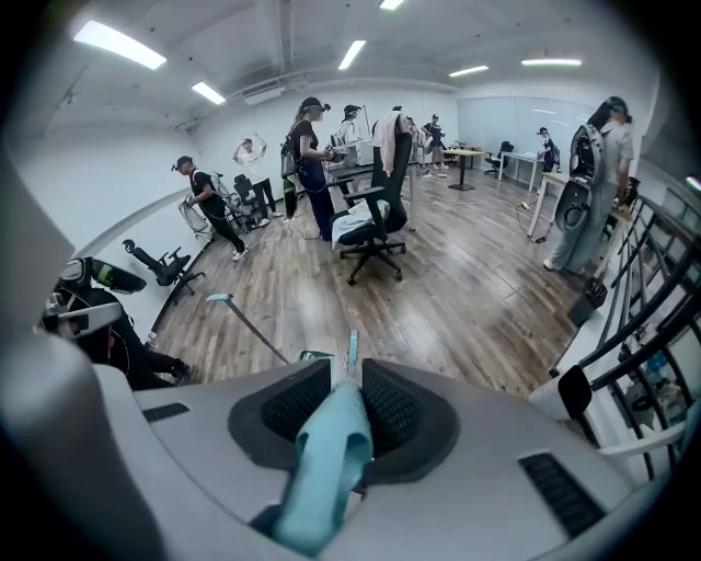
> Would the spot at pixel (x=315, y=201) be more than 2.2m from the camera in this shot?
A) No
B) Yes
A
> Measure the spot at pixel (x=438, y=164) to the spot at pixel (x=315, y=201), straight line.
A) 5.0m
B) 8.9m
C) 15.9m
A
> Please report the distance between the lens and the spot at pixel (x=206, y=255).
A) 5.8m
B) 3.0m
B
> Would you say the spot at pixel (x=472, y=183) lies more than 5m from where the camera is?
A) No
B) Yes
A
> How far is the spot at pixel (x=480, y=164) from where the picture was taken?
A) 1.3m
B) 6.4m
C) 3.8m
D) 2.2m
C
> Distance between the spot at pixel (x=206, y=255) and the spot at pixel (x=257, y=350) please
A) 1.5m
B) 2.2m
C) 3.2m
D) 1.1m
C
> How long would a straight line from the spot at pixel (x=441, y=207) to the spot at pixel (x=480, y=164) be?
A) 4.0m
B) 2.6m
A
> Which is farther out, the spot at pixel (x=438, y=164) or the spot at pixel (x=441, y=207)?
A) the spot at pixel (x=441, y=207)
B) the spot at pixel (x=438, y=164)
B
